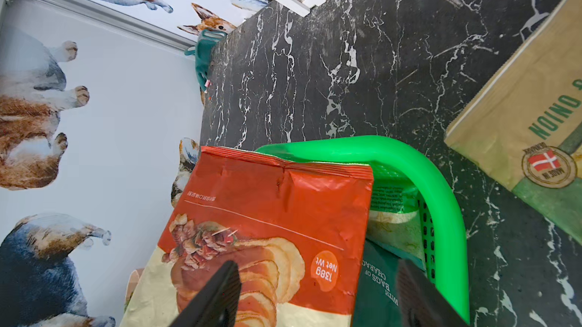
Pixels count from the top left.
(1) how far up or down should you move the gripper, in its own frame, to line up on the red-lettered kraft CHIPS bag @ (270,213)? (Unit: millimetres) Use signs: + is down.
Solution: 66
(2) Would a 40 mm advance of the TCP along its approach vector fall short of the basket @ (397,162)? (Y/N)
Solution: Y
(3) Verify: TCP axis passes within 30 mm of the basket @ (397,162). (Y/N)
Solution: N
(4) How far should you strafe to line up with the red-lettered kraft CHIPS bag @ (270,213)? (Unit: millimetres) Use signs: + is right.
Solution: -42
